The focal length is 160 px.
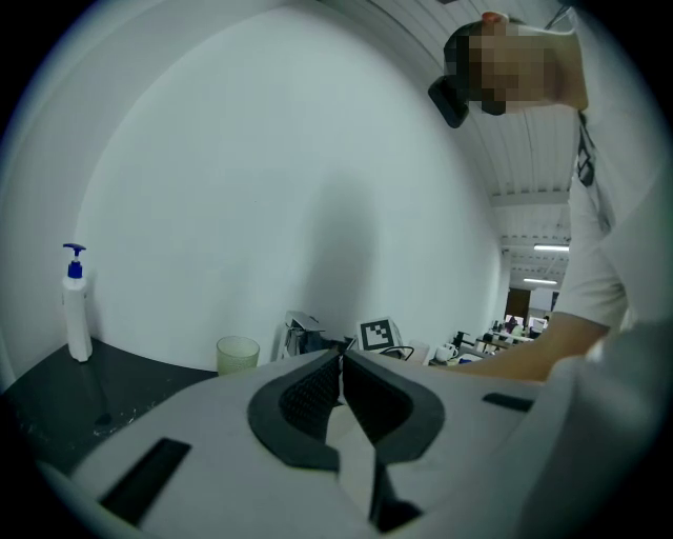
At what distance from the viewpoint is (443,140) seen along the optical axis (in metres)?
0.774

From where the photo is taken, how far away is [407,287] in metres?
0.596

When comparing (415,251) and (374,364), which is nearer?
(374,364)

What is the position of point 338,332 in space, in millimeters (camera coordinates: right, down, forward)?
(-3, 176, 436)

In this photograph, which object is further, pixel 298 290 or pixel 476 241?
pixel 476 241

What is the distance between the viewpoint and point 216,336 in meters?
0.275

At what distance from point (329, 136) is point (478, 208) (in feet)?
5.363

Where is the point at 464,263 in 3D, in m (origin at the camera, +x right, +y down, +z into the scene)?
(0.894, -0.049, 0.964)

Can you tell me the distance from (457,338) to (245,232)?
145.8 centimetres

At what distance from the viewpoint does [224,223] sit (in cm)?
27.3

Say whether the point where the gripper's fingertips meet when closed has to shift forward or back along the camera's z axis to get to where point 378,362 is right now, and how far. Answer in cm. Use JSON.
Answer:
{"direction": "back", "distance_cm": 3.0}

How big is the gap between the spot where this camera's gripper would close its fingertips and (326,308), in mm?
308

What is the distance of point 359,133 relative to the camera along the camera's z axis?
16.65 inches

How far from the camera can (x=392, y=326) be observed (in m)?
0.261

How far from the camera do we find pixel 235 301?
0.970ft

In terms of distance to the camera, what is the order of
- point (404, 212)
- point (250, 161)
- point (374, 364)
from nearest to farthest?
point (374, 364) < point (250, 161) < point (404, 212)

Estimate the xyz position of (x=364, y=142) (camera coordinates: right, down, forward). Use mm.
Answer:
(83, -421, 436)

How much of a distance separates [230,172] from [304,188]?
0.558ft

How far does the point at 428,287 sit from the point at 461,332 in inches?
30.04

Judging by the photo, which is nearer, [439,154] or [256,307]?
[256,307]

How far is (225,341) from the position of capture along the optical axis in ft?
0.845

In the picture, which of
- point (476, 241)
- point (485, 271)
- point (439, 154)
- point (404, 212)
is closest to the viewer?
point (404, 212)

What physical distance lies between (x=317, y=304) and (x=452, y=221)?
0.925 m

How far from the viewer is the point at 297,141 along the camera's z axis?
328mm

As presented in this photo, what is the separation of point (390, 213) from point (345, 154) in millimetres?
240

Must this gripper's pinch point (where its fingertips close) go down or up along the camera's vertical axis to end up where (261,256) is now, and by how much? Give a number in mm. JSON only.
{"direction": "up", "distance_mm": 84}

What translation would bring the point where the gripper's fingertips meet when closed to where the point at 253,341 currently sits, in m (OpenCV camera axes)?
(-0.188, 0.097, 0.185)
